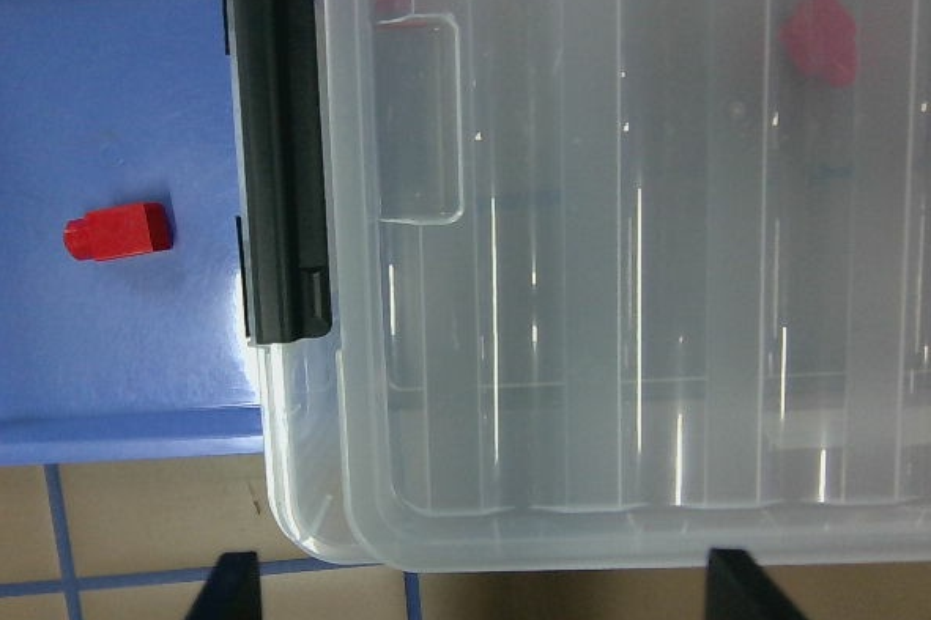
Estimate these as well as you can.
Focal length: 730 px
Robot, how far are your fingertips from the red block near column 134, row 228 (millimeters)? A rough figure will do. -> 364
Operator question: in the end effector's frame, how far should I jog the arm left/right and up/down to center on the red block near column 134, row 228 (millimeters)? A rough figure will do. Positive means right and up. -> [-196, 68]
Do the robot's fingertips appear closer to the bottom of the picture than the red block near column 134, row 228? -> yes
